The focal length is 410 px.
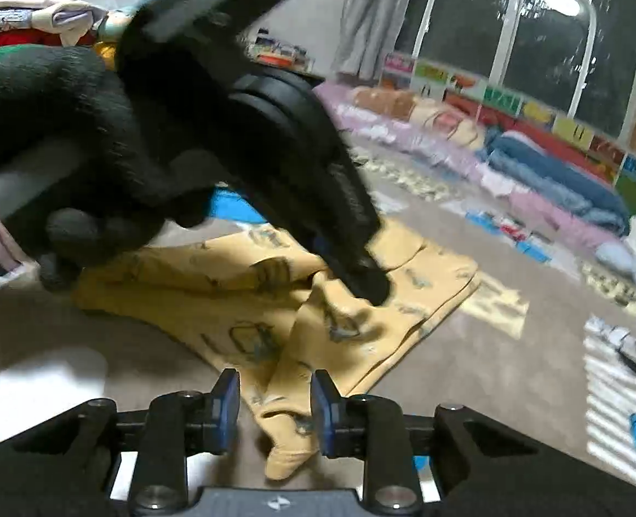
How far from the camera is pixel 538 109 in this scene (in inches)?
58.19

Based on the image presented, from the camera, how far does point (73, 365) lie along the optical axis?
16.7 cm

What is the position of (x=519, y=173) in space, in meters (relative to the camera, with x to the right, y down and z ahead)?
(0.658, -0.281, 1.197)

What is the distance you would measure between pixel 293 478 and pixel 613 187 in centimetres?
179.2

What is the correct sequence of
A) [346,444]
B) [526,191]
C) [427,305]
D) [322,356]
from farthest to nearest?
1. [526,191]
2. [427,305]
3. [322,356]
4. [346,444]

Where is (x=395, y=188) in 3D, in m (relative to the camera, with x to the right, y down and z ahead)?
(0.143, -0.130, 0.740)

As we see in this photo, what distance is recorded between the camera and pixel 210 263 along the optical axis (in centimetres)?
25.0

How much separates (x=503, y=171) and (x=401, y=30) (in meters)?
0.973

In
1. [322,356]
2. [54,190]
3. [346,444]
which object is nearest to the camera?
[346,444]

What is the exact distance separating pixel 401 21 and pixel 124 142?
77.94 inches

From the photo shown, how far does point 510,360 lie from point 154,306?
0.881ft

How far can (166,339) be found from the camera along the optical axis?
8.17 inches

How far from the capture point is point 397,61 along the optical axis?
1761 millimetres

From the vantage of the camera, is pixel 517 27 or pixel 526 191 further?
pixel 517 27

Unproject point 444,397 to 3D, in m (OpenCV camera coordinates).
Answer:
(0.079, 0.083, 0.232)

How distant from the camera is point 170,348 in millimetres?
202

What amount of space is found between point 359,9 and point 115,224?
1.944m

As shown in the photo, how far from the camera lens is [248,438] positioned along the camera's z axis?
167 mm

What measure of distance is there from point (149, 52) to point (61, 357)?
14.6 cm

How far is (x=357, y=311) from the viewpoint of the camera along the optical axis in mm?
269

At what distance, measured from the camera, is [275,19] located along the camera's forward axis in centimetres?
208.6

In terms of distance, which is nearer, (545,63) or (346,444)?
(346,444)

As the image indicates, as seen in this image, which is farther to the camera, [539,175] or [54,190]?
[539,175]
